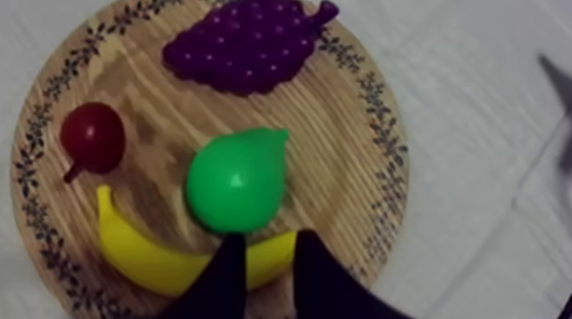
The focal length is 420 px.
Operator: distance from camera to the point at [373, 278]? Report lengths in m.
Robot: 0.313
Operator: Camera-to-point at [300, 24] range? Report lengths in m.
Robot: 0.309
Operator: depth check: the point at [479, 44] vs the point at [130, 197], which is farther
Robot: point at [479, 44]
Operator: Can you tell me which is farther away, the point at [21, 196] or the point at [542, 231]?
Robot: point at [542, 231]
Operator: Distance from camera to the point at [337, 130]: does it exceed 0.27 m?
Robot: Yep.
